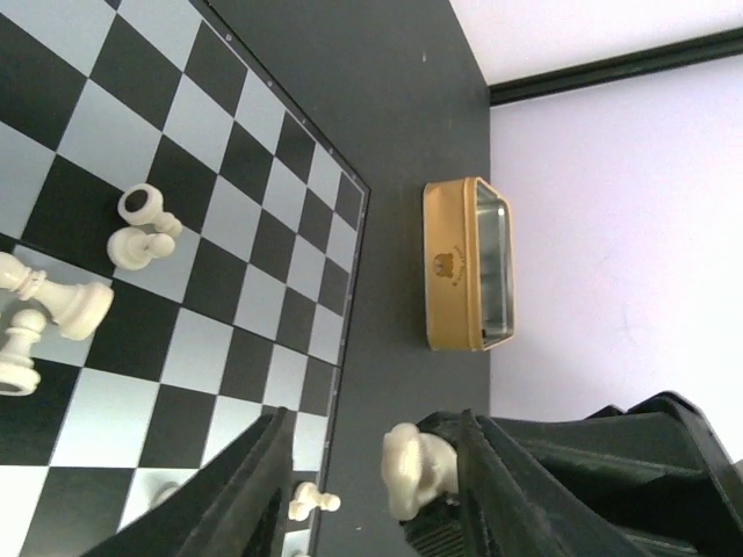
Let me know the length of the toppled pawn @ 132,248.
approx. 0.024 meters

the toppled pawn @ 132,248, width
approx. 0.014 meters

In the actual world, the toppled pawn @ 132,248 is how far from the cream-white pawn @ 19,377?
approx. 0.054 meters

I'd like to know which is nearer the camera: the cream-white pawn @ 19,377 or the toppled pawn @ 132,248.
the cream-white pawn

